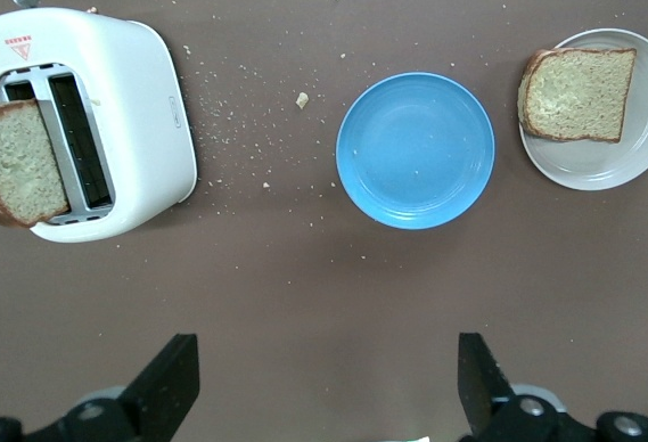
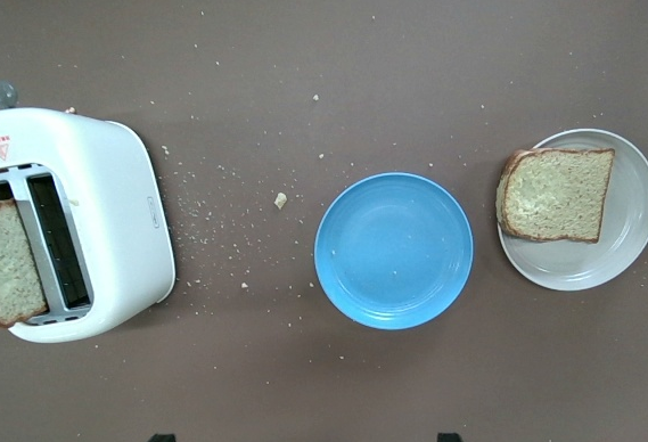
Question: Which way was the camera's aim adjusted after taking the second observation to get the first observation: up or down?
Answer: down

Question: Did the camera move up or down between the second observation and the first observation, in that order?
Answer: down

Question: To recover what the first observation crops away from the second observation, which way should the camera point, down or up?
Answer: up

